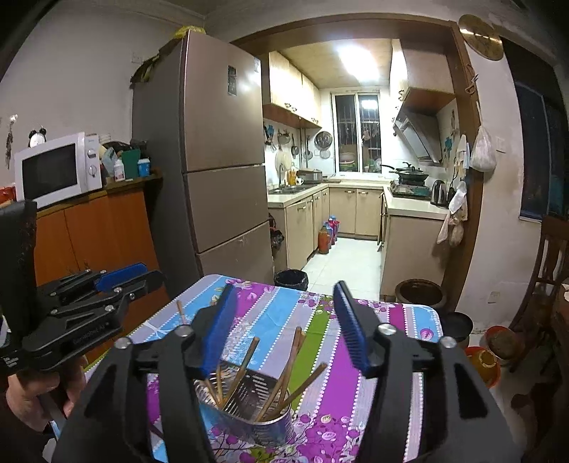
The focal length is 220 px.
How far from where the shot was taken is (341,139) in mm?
3178

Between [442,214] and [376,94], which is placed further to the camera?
[376,94]

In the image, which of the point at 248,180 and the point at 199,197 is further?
the point at 248,180

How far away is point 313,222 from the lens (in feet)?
8.010

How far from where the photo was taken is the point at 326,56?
1.767 m

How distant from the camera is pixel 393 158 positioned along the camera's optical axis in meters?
2.839

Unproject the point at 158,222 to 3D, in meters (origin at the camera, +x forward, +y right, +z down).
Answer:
(1.006, -0.666, -0.071)

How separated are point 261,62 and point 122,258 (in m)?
1.884

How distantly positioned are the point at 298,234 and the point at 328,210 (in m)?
1.054

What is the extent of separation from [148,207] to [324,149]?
283.9 centimetres

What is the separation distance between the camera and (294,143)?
3060 millimetres

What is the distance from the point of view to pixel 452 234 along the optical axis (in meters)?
1.055

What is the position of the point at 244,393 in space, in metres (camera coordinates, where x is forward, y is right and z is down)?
(0.264, -0.062, 0.238)

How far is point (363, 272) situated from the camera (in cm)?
214.6

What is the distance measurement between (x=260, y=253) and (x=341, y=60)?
2297 mm

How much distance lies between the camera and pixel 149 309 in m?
0.903

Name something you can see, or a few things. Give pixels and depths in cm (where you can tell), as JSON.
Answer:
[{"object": "tall brown fridge", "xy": [221, 160], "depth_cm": 92.6}, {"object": "brown crock", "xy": [420, 292], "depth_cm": 134.0}, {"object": "microwave", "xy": [53, 171]}, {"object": "black bin", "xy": [292, 280]}, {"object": "orange cabinet", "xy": [100, 232], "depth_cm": 65.5}]
